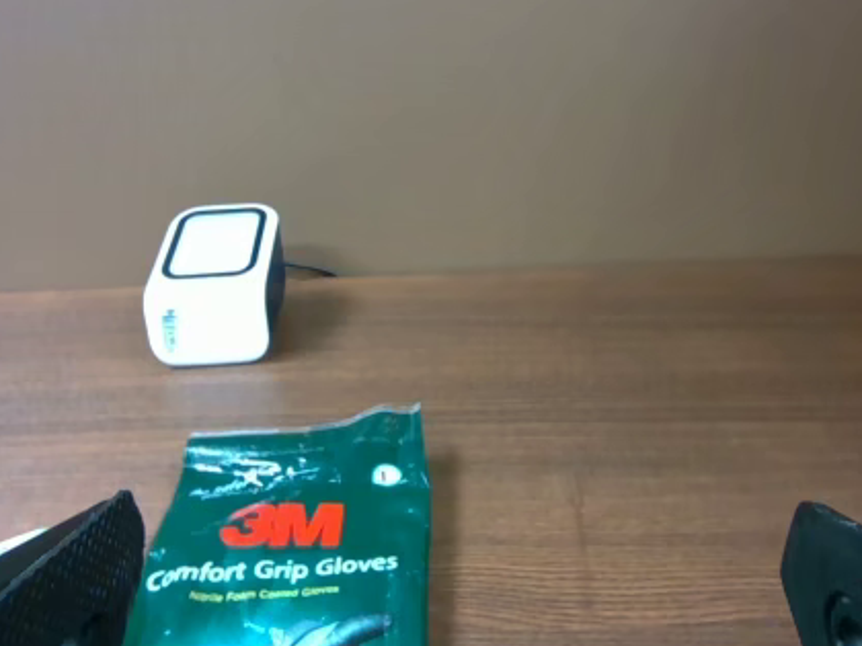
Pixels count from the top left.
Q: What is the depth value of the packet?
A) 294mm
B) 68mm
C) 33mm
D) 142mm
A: A
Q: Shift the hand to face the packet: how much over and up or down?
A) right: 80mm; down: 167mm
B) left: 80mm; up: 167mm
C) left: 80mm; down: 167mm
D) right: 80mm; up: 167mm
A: C
